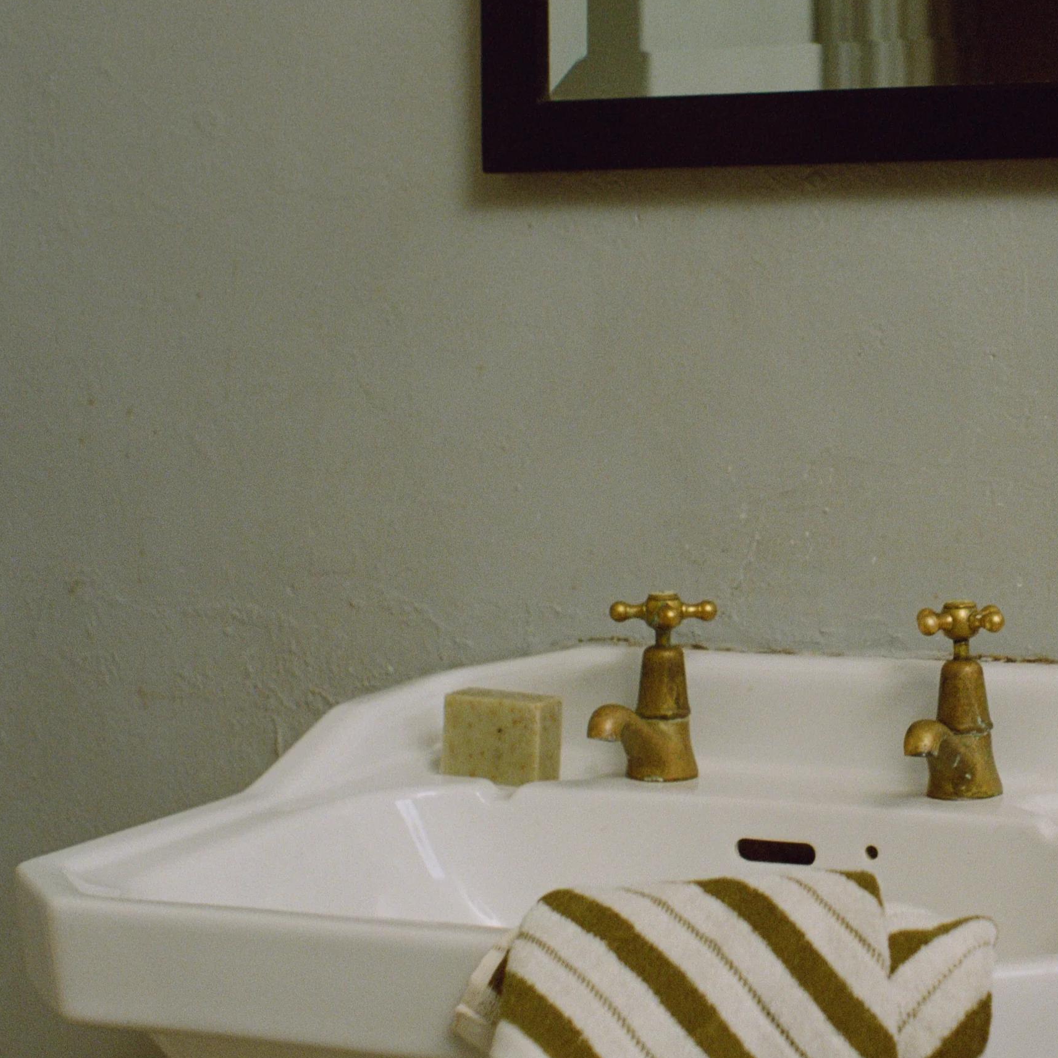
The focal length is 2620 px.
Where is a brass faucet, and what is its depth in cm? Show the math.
Position in the image: (656, 694)
Edge pixels: (649, 780), (664, 593)
Apparent size = √((664 − 649)² + (780 − 593)²) = 188 px
True size ≈ 10.2 cm
Distance from the camera = focal length × true size / apparent size = 2620 × 10.2 / 188 = 142.1 cm
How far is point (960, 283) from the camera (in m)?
1.434
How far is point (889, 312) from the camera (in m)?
1.449
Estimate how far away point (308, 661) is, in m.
1.575
